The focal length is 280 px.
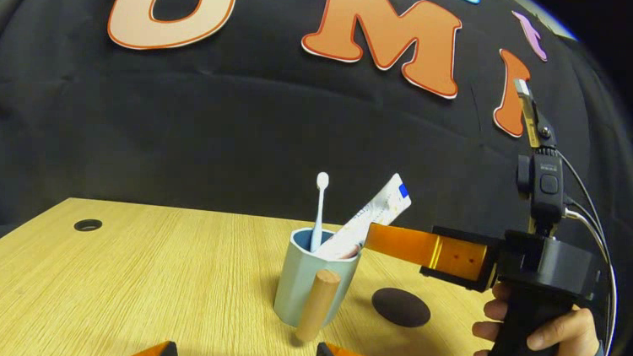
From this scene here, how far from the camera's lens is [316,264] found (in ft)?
0.853

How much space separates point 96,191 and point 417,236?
0.669 m

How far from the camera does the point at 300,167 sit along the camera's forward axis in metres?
0.606

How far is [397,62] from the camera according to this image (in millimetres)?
566

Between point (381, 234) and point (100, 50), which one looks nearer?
point (381, 234)

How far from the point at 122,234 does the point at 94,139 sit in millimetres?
285

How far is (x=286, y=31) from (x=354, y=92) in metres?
0.206

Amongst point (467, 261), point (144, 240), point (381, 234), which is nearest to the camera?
point (467, 261)

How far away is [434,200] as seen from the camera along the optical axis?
0.710 meters

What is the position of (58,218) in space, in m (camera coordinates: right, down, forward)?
(-0.526, 0.064, 0.365)

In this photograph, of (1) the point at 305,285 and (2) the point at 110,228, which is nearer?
(1) the point at 305,285

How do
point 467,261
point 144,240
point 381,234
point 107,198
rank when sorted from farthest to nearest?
1. point 107,198
2. point 144,240
3. point 381,234
4. point 467,261

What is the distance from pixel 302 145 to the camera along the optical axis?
1.938 ft

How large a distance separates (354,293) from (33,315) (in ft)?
1.464

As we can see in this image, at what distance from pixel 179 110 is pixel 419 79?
1.805 ft

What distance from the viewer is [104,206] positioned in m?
0.476

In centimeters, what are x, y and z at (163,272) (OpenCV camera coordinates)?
(-21.1, 14.5, 30.9)

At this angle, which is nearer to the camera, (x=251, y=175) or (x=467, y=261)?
(x=467, y=261)

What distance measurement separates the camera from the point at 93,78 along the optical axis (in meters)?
0.422

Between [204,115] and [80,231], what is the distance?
0.366 m

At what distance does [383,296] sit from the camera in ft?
1.242

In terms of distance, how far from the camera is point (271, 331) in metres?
0.253

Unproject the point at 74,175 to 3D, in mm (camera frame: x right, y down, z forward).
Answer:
(-571, -44, 463)
